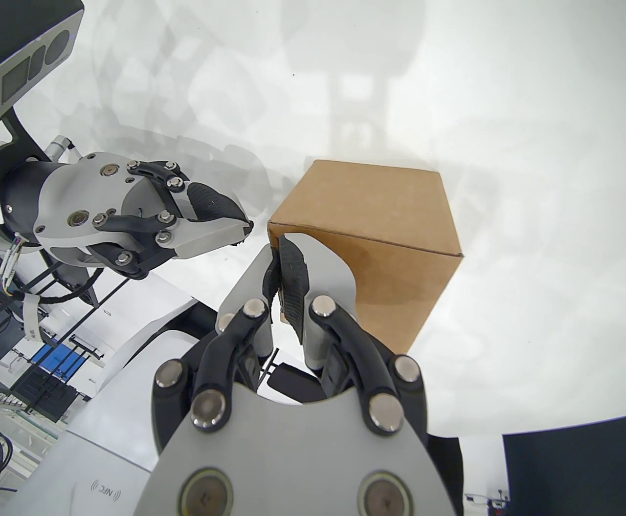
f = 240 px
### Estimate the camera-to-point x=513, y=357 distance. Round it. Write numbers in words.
Nine inches

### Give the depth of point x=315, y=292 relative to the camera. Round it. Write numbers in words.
Three inches

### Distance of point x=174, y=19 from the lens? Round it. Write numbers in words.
Five inches

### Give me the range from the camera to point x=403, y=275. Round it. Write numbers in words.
Four inches

